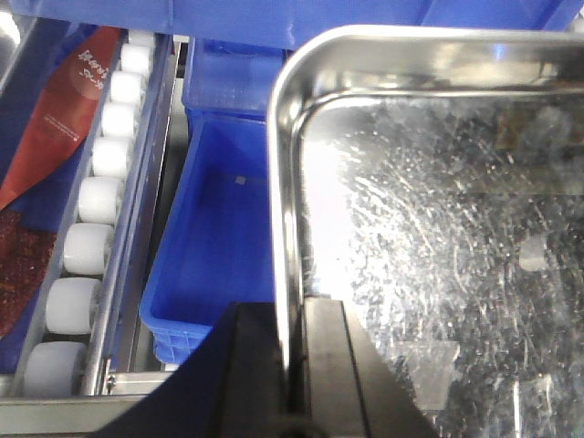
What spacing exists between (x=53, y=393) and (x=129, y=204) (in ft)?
0.386

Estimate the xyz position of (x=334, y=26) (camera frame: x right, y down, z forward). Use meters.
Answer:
(0.040, -0.129, 0.339)

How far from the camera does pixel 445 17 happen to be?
0.345 m

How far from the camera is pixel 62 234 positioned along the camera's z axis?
272mm

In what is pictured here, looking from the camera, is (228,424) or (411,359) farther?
(411,359)

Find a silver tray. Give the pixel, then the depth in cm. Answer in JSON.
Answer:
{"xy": [429, 229], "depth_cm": 15.3}

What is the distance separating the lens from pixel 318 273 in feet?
0.468

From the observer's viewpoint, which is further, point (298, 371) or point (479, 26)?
point (479, 26)

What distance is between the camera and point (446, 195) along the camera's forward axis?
0.515ft

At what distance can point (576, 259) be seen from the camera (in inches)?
6.61

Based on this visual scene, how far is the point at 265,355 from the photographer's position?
0.089 m

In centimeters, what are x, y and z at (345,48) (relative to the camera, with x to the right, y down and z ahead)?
(2.3, -5.4, 16.2)

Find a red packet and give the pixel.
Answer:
(64,109)

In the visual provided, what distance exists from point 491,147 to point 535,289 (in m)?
0.053

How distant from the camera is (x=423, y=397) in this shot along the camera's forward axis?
0.456ft

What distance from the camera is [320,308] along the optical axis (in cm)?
10.5

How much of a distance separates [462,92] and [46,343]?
9.02 inches

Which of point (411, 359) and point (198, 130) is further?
point (198, 130)

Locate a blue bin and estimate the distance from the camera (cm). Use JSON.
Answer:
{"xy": [220, 237], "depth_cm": 82.8}
